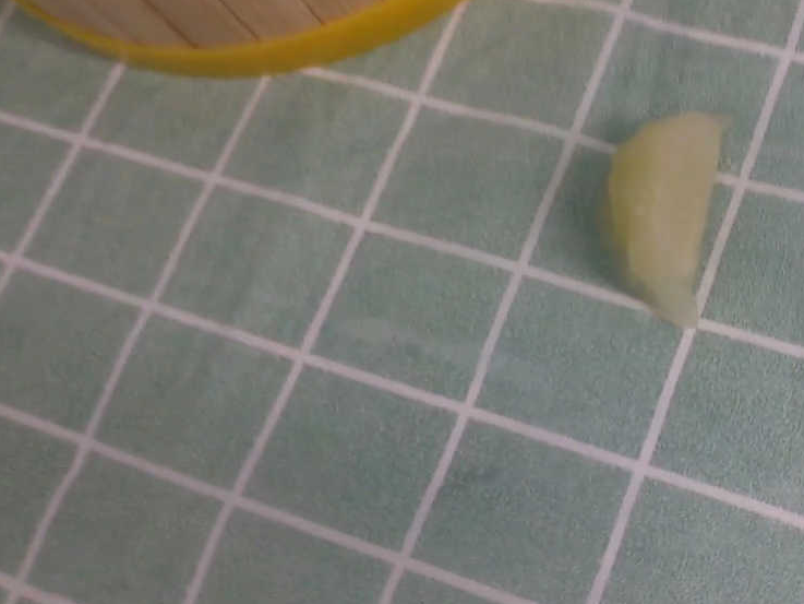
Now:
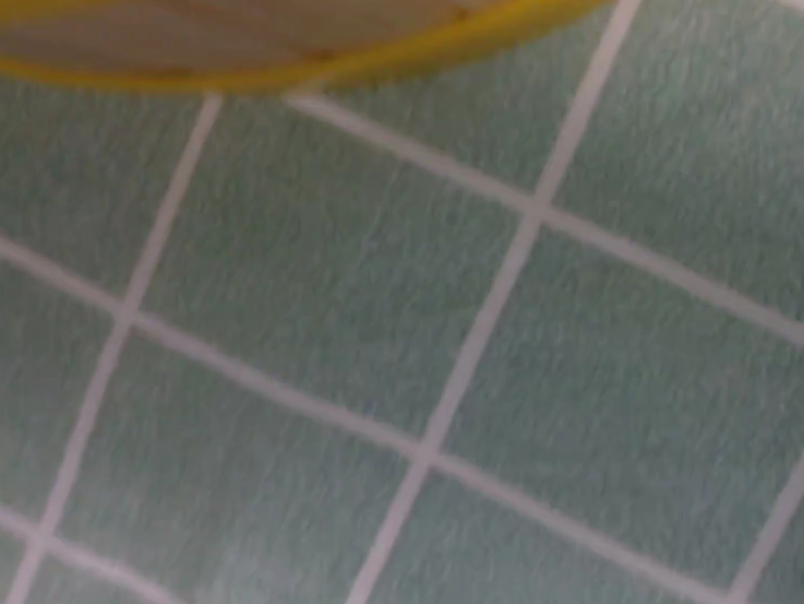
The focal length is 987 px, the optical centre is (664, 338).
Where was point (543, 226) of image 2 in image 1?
[422, 106]
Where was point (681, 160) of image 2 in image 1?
[484, 67]
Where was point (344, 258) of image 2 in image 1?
[324, 134]
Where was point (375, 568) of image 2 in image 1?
[335, 285]
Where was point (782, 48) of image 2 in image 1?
[526, 16]
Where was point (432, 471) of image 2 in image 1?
[366, 228]
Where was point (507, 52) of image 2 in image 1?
[404, 36]
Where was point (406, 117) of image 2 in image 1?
[357, 69]
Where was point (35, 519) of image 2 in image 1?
[148, 296]
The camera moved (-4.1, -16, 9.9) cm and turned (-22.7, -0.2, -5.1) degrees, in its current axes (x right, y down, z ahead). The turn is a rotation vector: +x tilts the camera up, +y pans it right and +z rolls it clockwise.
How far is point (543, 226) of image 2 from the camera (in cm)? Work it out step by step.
Match in image 1: (422, 106)
Lens distortion: small
Without the rotation = (422, 106) rotated by (22.7, 0.2, 5.1) degrees = (422, -404)
Parallax in y = -404 - 226 = -630 px
Pixels from centre = -404 - 338 = -742 px
Depth = (focal length * move down - pixels from centre * move ahead) / parallax = (987 * (-16) - (-742) * 9.9) / (-630) = (-15792 - (-7345.8)) / (-630) = -8446.2 / (-630) = 13.4 cm
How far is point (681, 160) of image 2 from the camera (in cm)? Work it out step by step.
Match in image 1: (484, 67)
Lens distortion: small
Without the rotation = (484, 67) rotated by (22.7, 0.2, 5.1) degrees = (498, -454)
Parallax in y = -454 - 160 = -614 px
Pixels from centre = -454 - 338 = -792 px
Depth = (focal length * move down - pixels from centre * move ahead) / parallax = (987 * (-16) - (-792) * 9.9) / (-614) = (-15792 - (-7840.8)) / (-614) = -7951.2 / (-614) = 12.9 cm
